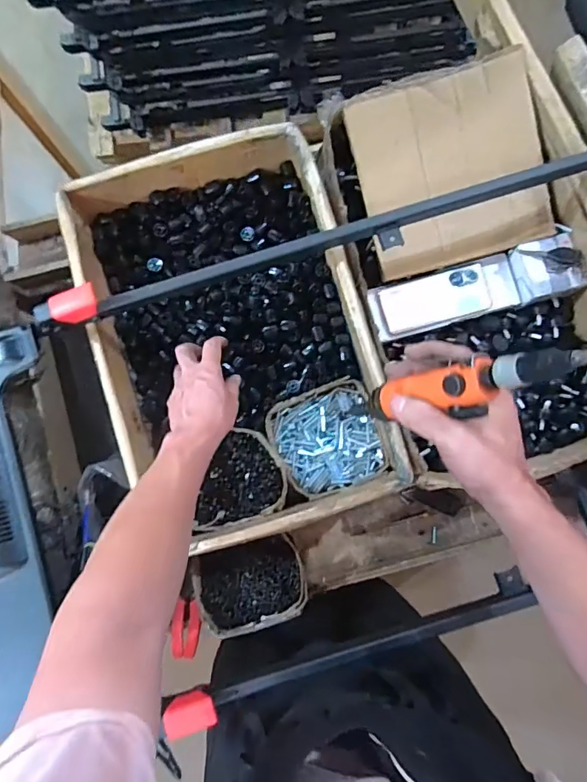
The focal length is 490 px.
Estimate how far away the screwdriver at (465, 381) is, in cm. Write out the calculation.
Opposite edges: (372, 414), (586, 355)
Real size parallel to the image plane ≈ 19.2 cm
Apparent size = √((586 - 372)² + (414 - 355)²) = 222 px
Depth = focal length × real size / apparent size = 490 × 19.2 / 222 = 42.4 cm
